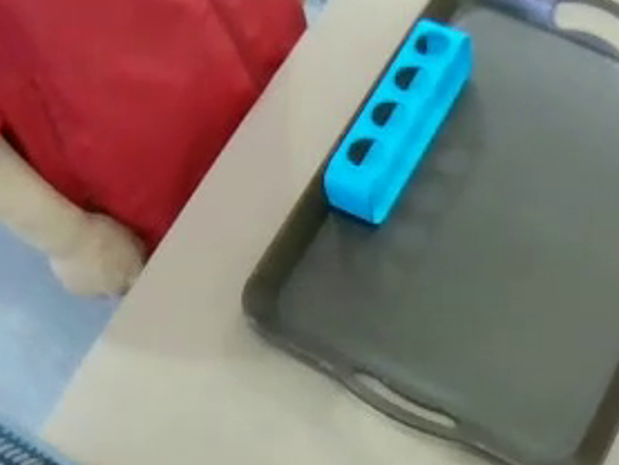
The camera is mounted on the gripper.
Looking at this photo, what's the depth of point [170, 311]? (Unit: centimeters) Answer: 63.3 cm
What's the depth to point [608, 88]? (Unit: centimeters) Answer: 67.1 cm
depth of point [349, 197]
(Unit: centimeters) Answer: 60.8 cm
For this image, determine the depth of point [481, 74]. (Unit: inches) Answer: 27.2 in
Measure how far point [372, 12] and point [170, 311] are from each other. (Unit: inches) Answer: 13.2 in
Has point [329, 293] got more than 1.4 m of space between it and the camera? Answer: no
